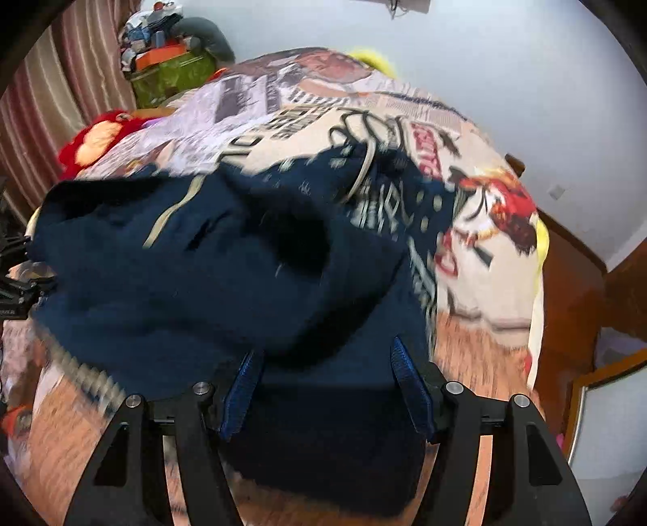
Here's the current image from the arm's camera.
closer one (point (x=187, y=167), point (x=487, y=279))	point (x=487, y=279)
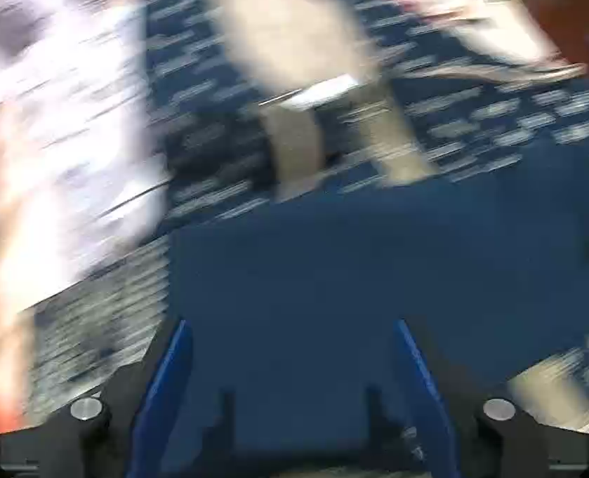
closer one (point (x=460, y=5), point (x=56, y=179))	point (x=56, y=179)
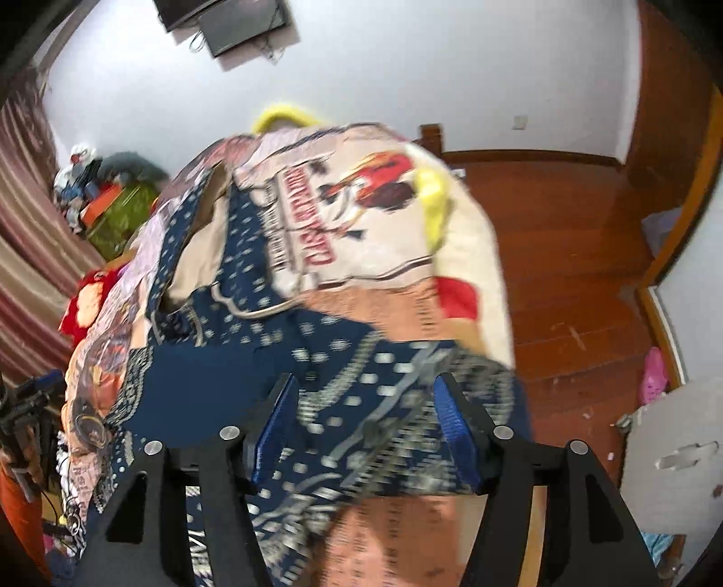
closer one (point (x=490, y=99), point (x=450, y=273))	point (x=450, y=273)
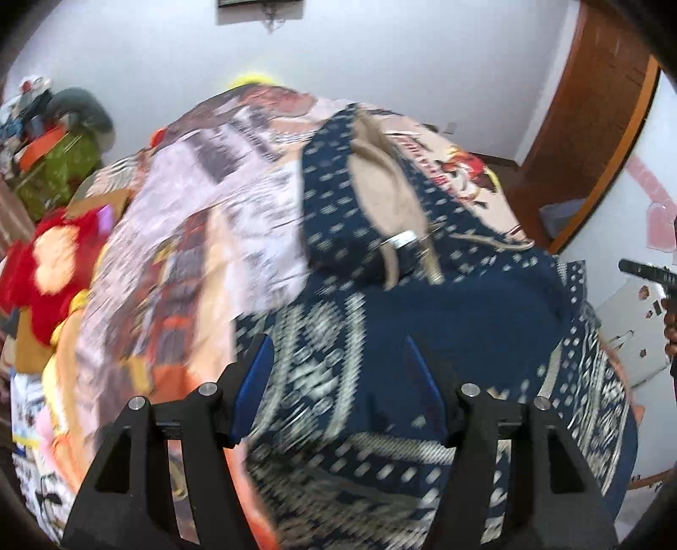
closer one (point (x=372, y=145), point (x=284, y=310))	point (x=284, y=310)
